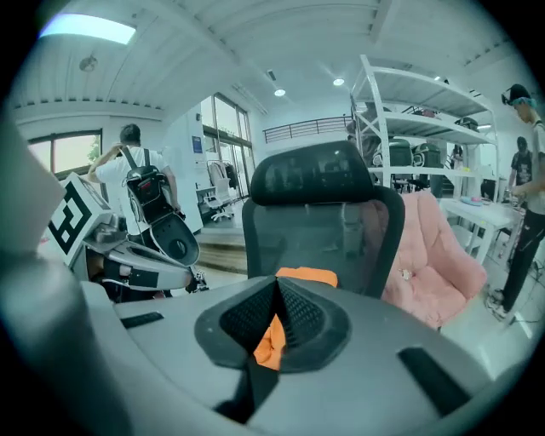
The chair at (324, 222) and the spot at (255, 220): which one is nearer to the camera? The chair at (324, 222).
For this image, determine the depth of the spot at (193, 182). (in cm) 252.6 cm.
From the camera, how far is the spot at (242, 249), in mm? 1778 mm.
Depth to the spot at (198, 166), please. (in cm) 270.4 cm.
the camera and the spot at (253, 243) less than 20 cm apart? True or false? False.
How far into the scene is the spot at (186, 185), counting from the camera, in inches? 86.7 in.
